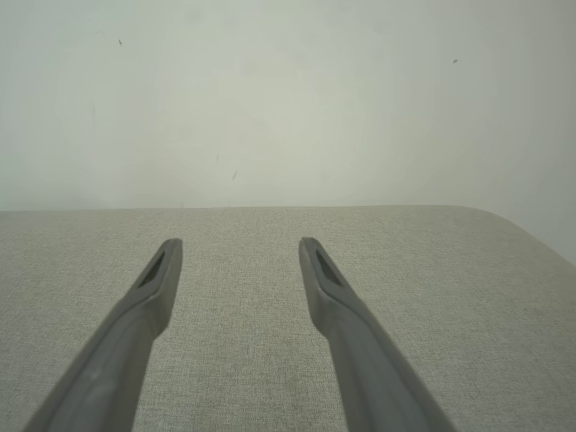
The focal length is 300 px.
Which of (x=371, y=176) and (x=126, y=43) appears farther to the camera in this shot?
(x=371, y=176)

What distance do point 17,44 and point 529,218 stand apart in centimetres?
99.0

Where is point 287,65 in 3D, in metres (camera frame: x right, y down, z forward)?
(-0.002, -0.243, 0.476)

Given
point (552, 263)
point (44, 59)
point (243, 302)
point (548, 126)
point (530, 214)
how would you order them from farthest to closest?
point (530, 214), point (548, 126), point (44, 59), point (552, 263), point (243, 302)

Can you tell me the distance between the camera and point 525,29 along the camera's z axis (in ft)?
1.569

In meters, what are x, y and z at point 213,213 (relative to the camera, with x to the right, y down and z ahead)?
(-0.105, -0.004, 0.408)

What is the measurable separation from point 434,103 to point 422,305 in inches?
15.27

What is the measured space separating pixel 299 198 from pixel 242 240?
265 millimetres

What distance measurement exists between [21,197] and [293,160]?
0.574 m

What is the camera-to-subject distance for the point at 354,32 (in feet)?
1.519

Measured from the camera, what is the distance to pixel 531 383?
8.29 inches

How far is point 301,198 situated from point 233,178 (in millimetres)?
138

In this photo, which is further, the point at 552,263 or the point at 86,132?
the point at 86,132

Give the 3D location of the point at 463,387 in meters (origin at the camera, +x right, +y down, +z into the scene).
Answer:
(0.114, 0.112, 0.205)

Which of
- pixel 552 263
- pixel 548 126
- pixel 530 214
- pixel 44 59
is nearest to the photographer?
pixel 552 263

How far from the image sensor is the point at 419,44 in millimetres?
479

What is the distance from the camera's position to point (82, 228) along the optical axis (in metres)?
0.345

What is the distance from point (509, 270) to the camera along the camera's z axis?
32.5 centimetres

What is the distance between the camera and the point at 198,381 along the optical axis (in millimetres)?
189

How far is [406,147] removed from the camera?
0.550 meters

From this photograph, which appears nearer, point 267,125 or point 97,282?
point 97,282

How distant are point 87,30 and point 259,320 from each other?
52.3 cm

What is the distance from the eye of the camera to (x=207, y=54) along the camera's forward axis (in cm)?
45.8
